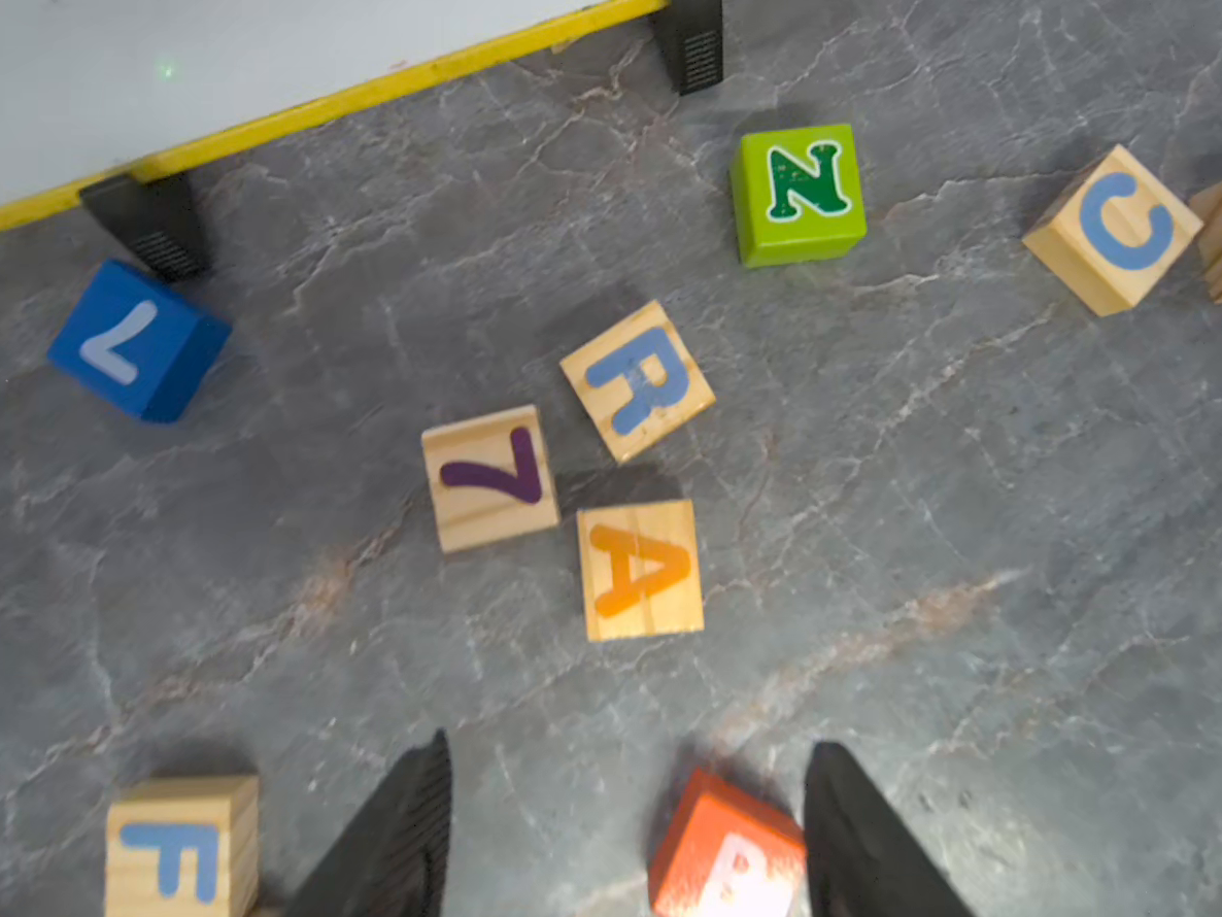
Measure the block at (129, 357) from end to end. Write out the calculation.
Actual span ≈ 3.0 cm
Edges: (105, 397), (171, 291)
Span in pixels = sqrt((171 - 105)^2 + (397 - 291)^2) = 125 px
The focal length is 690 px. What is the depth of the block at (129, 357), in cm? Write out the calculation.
Depth = focal length * actual span / span in pixels = 690 * 3.0 / 125 = 16.6 cm
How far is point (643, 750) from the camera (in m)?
0.180
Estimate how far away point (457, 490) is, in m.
0.172
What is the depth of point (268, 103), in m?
0.174
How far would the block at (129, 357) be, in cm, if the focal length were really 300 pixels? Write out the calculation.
Depth = focal length * actual span / span in pixels = 300 * 3.0 / 125 = 7.2 cm
